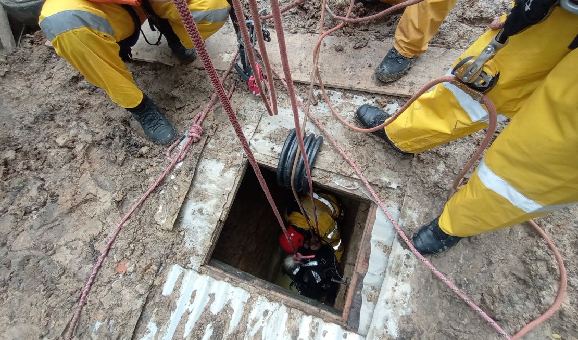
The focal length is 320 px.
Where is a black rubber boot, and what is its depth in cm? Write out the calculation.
Position in the image: (374, 120)
Endpoints: (361, 106), (405, 155)
Apparent size = sqrt((405 - 361)**2 + (155 - 106)**2) = 66 px
Real size ~ 25.8 cm
Depth = focal length * real size / apparent size = 320 * 25.8 / 66 = 125.1 cm
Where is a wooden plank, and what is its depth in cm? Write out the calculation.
Position in the image: (330, 61)
Endpoints: (47, 43), (445, 69)
Apparent size = sqrt((445 - 47)**2 + (69 - 43)**2) = 399 px
Real size ~ 176.8 cm
Depth = focal length * real size / apparent size = 320 * 176.8 / 399 = 141.8 cm
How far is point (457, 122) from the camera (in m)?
0.91
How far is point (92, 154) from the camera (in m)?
1.30
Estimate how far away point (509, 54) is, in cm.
77.4
